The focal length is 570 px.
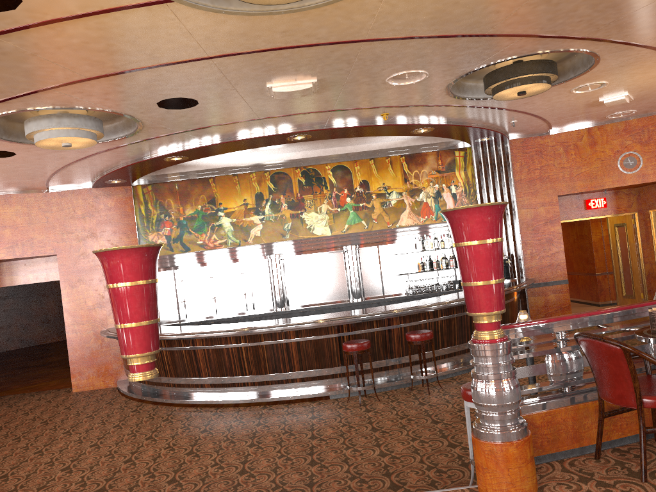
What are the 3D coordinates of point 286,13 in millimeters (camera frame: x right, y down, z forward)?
(-294, -1715, 4048)

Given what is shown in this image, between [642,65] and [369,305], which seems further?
[369,305]

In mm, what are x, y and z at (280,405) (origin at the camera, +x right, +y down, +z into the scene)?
(-608, 1963, 7339)

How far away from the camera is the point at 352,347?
6.88 m

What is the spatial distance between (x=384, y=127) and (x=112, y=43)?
14.5ft

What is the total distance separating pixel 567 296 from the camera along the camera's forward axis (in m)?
10.2

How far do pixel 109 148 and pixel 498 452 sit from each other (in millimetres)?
6361

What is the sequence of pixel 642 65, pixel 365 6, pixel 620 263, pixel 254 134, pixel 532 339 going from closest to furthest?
pixel 365 6 → pixel 532 339 → pixel 642 65 → pixel 254 134 → pixel 620 263

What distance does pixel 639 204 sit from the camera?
35.2 feet

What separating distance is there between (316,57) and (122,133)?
3.11 metres

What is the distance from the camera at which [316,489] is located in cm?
454

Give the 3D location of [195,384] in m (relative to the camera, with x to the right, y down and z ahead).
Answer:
(-1.87, 1.84, 7.98)

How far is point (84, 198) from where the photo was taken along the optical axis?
10.1m

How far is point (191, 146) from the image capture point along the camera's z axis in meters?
7.85

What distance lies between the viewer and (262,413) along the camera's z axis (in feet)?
23.2

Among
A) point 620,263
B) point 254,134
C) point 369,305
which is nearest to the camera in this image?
point 254,134

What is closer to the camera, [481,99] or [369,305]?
[481,99]

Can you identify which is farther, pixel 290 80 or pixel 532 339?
pixel 290 80

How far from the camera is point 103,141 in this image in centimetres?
711

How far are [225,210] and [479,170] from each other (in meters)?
4.71

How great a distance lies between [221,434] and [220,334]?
1.44 m

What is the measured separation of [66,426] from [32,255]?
3592 mm

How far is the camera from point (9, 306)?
19.6 metres
